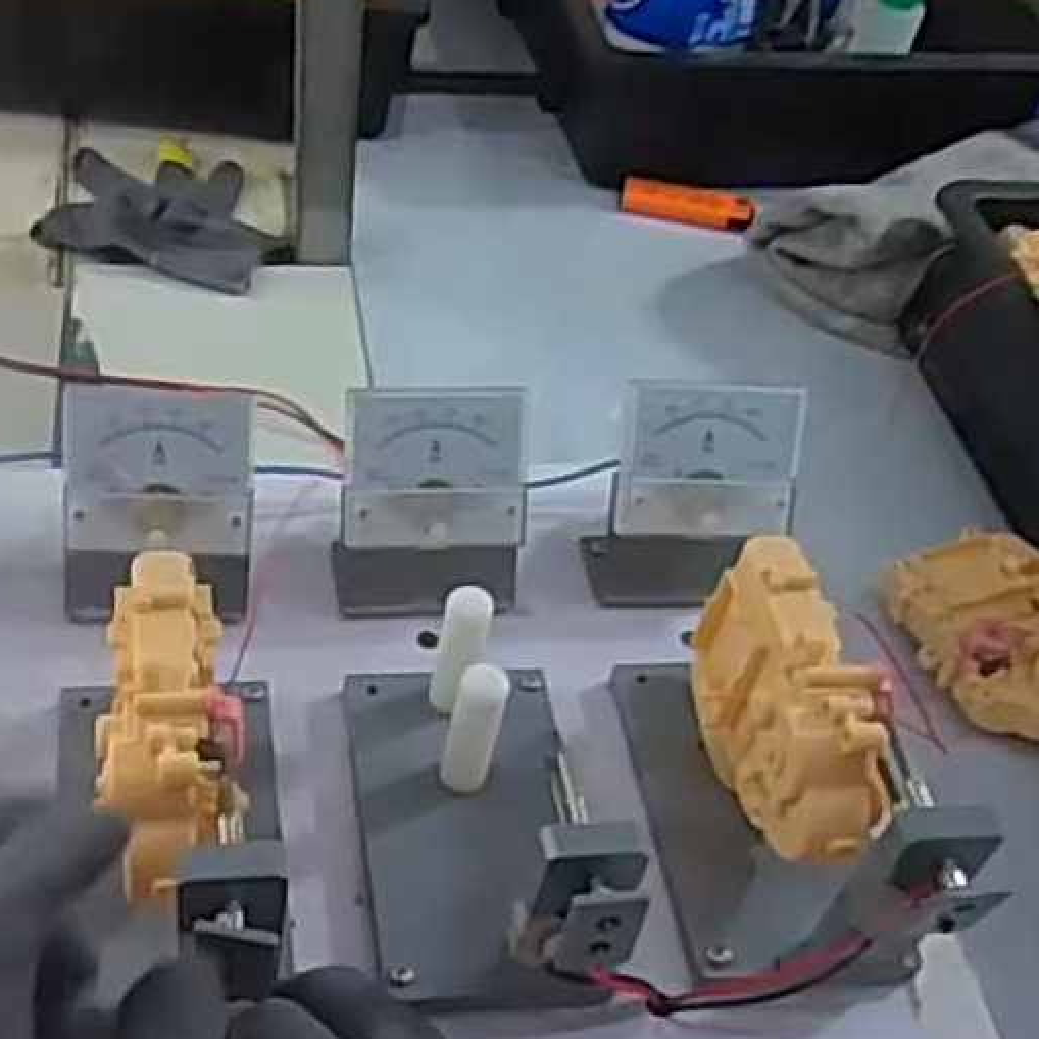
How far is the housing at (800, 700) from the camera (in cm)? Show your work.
Edges: (712, 593), (870, 837)
Real size ≈ 8.8 cm
Apparent size = √((870 − 712)² + (837 − 593)²) = 291 px
Focal length ≈ 1380 px
Distance from the camera = focal length × real size / apparent size = 1380 × 8.8 / 291 = 41.7 cm
